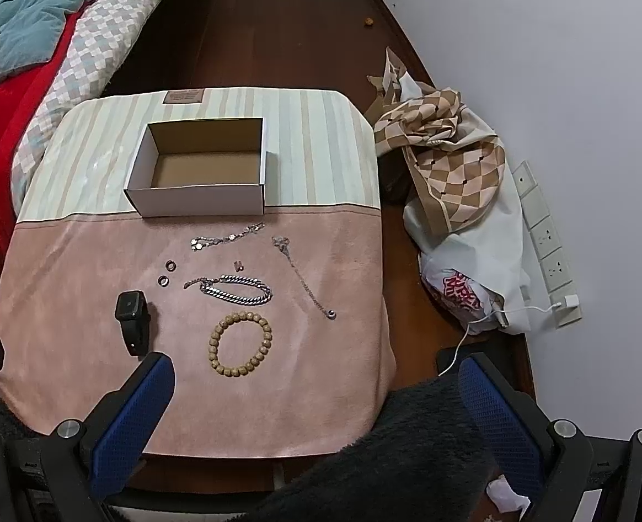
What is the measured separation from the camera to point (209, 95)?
0.54 meters

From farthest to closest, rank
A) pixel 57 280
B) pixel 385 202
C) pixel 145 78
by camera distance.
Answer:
pixel 145 78 > pixel 385 202 > pixel 57 280

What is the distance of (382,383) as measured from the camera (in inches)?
15.81

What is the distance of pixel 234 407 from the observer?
1.164ft

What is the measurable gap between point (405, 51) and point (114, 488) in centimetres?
179.3

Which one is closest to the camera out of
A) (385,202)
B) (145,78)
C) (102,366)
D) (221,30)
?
(102,366)

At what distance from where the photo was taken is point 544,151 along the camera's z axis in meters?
0.70

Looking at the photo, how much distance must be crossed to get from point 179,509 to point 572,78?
1.09m

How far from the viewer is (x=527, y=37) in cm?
64.6

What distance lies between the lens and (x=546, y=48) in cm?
59.5

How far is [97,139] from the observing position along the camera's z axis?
478 mm

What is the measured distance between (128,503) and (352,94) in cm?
142.1

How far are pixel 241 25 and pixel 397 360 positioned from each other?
5.476 ft

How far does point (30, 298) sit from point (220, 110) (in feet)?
1.43

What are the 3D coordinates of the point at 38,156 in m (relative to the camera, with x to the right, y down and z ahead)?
(-0.520, -0.192, 0.444)

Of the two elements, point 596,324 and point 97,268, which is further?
point 596,324

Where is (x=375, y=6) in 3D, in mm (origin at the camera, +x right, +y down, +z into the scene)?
(342, -1568, 1651)

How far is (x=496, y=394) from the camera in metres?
0.08

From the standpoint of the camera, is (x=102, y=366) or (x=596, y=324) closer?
(x=102, y=366)

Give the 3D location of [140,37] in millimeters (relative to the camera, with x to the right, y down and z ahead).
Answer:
(-931, -1154, 1295)

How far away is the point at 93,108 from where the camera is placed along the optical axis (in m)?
0.50

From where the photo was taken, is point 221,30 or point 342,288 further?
point 221,30

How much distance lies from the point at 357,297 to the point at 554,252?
607mm
